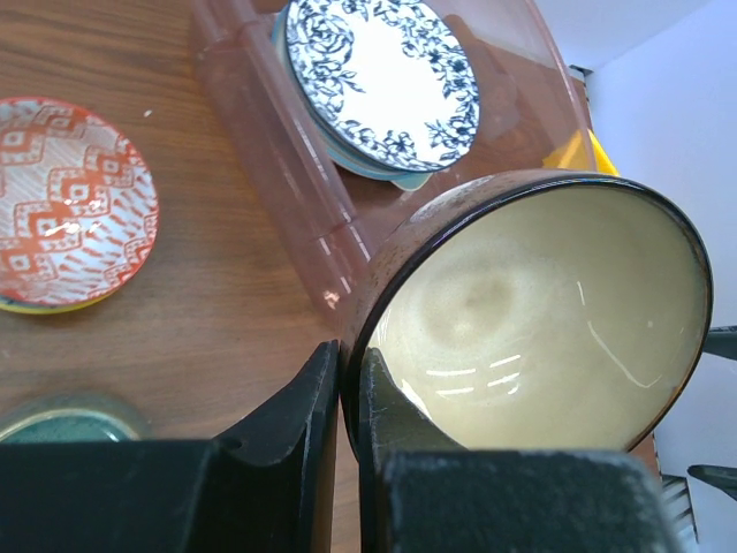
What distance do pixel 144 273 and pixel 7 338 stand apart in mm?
97

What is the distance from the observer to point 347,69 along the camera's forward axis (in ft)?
1.376

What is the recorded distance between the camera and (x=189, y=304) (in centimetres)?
37.3

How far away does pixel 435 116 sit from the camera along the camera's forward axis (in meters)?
0.467

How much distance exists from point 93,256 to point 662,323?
13.04 inches

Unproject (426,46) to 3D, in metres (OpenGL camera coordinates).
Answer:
(0.054, 0.252, -0.480)

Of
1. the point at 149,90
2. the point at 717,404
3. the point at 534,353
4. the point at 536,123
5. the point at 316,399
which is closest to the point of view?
the point at 316,399

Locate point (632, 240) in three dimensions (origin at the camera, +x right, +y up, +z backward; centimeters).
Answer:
(9.0, 1.4, -15.6)

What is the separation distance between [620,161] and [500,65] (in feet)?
1.453

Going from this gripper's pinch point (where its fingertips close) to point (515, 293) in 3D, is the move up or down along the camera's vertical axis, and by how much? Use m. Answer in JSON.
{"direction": "up", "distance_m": 0.019}

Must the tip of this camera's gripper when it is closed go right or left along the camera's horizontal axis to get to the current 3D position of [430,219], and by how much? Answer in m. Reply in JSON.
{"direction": "right", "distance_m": 0.023}

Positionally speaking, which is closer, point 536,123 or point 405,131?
point 405,131

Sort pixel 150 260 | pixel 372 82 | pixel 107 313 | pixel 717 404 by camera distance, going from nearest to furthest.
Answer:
pixel 107 313
pixel 150 260
pixel 372 82
pixel 717 404

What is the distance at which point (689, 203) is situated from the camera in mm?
720

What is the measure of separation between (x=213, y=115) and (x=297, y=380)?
1.245ft

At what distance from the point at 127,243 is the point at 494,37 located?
423mm

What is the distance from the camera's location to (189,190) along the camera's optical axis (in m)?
0.390

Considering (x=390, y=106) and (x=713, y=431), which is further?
(x=713, y=431)

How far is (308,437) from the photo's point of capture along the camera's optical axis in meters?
0.076

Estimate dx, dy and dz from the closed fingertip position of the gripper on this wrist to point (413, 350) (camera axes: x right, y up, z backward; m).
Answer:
(0.024, -0.005, -0.038)

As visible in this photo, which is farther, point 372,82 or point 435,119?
point 435,119

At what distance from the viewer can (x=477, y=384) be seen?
19.4 centimetres

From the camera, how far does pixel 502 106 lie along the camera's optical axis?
0.513 meters

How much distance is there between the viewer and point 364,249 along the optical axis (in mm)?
282

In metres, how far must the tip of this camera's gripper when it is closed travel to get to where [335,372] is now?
0.031

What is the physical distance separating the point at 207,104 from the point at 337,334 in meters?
0.249

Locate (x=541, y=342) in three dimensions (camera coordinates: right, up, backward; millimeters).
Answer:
(72, -27, -194)
